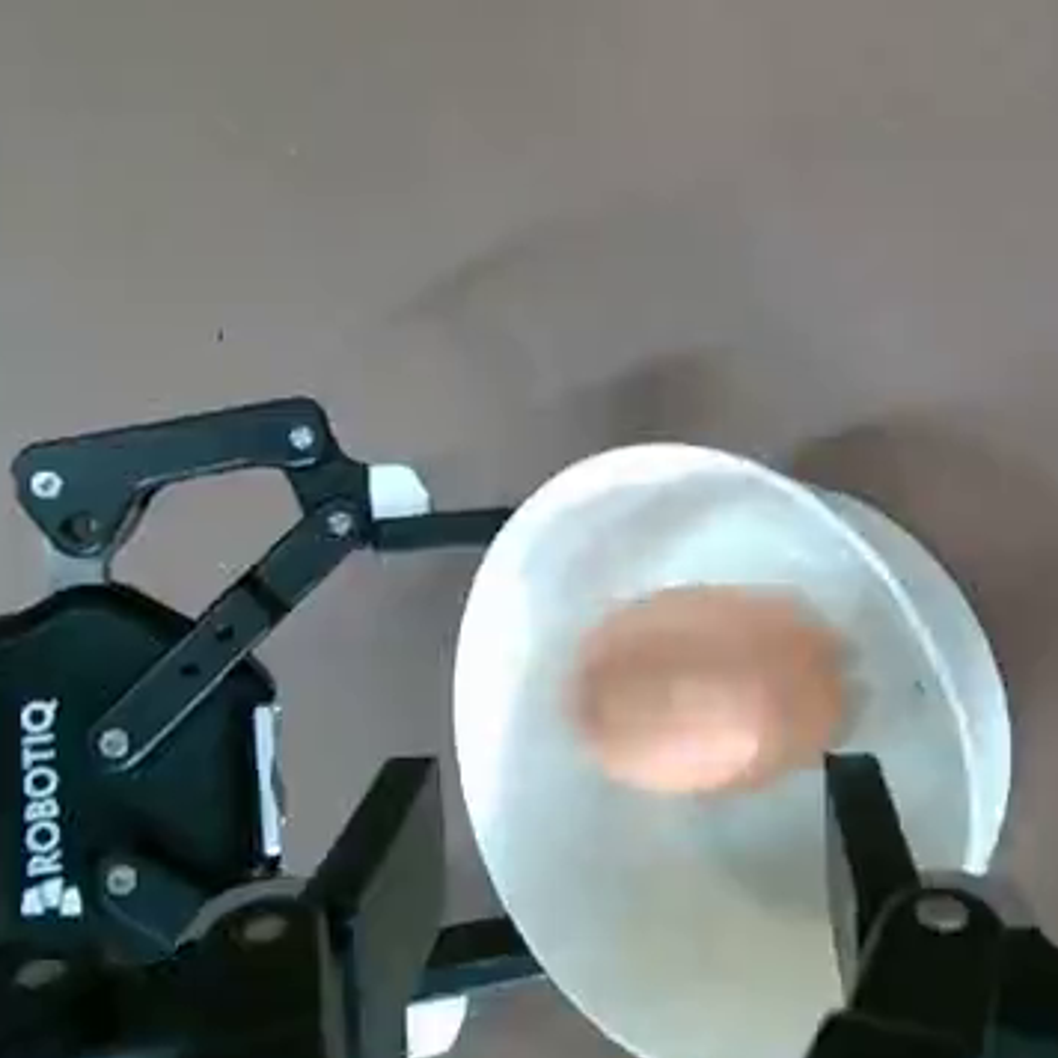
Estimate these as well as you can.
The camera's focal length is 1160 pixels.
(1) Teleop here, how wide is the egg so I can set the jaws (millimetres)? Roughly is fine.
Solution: 54 mm wide.
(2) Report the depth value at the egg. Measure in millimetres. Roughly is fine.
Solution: 215 mm, roughly.
